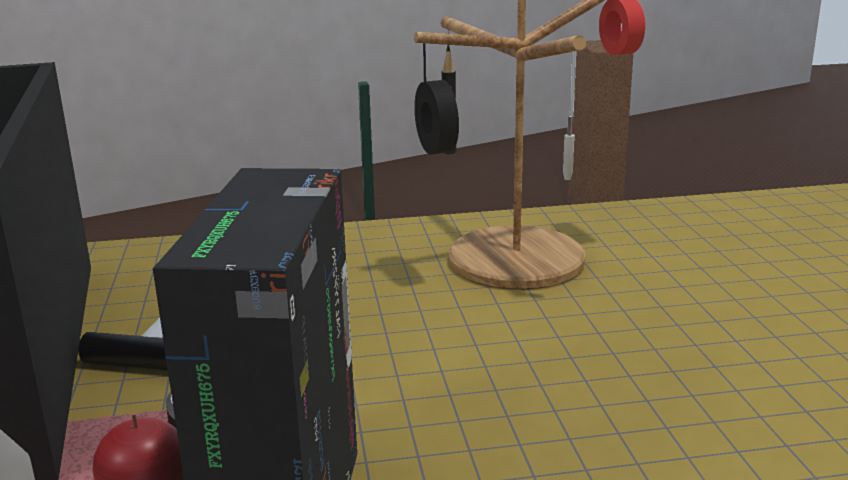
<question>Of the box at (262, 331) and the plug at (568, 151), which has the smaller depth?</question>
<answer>box</answer>
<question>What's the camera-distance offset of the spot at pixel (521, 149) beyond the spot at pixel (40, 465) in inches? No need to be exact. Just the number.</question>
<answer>11</answer>
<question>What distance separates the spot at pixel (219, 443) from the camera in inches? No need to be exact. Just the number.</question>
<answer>18</answer>
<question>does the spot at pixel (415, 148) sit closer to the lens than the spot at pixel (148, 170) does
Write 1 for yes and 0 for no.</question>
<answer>0</answer>
